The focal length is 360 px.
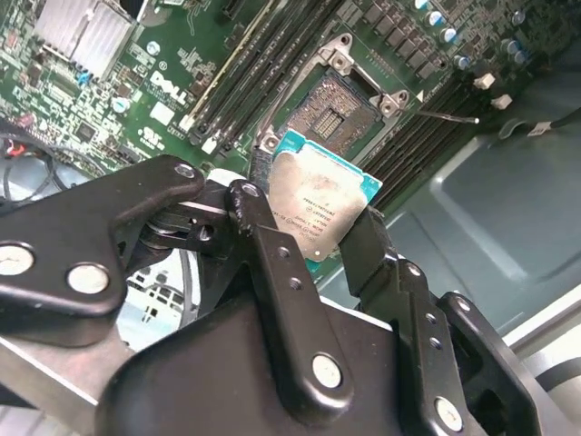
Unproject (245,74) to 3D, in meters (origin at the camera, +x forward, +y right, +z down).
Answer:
(0.240, -0.029, -0.095)

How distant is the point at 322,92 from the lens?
0.248m

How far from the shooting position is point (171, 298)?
11.40 inches

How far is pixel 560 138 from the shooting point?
8.27 inches

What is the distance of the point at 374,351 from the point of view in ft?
0.268

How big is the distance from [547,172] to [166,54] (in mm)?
246

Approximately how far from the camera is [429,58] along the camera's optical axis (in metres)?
0.241

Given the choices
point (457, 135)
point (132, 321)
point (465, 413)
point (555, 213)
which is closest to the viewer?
point (465, 413)

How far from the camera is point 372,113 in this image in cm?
25.6

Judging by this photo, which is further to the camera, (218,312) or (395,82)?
(395,82)

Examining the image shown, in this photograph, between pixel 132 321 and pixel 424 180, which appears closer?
pixel 132 321

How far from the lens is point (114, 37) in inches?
8.69

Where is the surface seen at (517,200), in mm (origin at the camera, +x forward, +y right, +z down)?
(211, 136, -9)

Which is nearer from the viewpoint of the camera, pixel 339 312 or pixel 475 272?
pixel 339 312

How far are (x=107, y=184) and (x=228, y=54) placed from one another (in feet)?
0.601

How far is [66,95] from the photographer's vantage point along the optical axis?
245mm

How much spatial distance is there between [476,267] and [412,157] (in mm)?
103

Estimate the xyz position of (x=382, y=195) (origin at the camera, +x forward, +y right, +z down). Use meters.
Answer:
(0.288, 0.075, -0.016)

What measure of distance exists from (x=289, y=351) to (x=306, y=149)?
8.9cm

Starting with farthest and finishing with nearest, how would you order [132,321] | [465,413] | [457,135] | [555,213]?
1. [457,135]
2. [132,321]
3. [555,213]
4. [465,413]

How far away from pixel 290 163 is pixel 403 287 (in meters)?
0.061

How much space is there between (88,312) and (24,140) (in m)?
0.260

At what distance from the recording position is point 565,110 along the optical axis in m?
0.216
